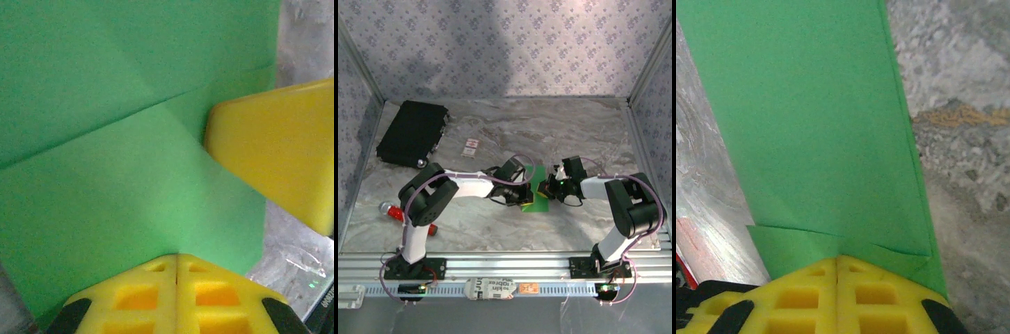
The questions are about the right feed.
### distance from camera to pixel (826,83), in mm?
about 71 mm

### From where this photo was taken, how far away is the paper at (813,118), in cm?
about 7.9 cm

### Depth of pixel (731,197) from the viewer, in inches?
about 6.2 in

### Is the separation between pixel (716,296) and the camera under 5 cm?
no

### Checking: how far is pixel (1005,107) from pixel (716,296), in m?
about 0.137 m

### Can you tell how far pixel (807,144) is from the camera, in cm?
about 8.5 cm

